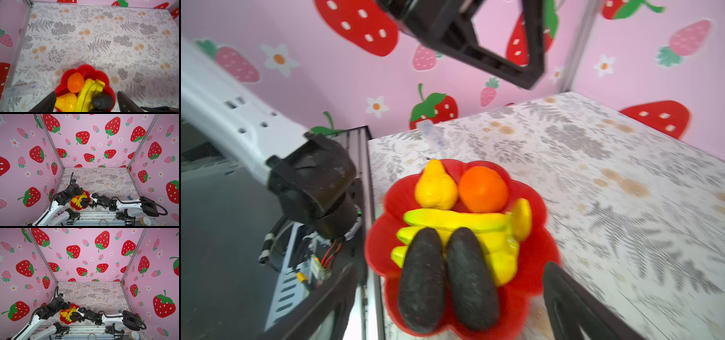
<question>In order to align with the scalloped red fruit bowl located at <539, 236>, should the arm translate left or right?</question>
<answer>right</answer>
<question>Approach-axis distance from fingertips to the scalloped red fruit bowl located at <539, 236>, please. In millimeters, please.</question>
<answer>around 123 millimetres</answer>
